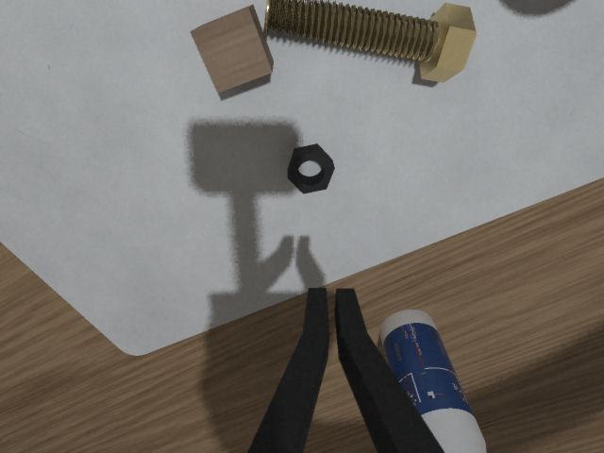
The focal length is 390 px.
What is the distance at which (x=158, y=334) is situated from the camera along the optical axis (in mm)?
328

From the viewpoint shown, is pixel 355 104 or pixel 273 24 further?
pixel 355 104

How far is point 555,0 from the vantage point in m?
0.206

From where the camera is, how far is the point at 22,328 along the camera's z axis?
0.320 meters

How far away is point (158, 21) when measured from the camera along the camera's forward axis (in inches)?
8.04

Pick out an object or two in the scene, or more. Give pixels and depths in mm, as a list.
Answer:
- nut (315, 179): 249 mm
- cube (234, 48): 186 mm
- bottle (430, 380): 267 mm
- bolt (383, 32): 191 mm

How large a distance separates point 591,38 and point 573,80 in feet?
0.074

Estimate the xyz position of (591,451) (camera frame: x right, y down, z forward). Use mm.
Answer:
(338, 263, 458)

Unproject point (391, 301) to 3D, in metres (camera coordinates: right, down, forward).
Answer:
(0.072, 0.061, 0.318)

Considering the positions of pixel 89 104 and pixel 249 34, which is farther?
pixel 89 104

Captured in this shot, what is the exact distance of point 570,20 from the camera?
8.31 inches

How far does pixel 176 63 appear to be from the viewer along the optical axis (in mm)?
216

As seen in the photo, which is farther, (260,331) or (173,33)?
(260,331)

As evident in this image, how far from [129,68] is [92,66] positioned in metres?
0.020

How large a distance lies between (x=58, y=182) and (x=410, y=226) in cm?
23.6

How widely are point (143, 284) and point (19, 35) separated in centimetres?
17.4

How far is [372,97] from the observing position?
0.229 m

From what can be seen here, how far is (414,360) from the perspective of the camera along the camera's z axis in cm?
28.3
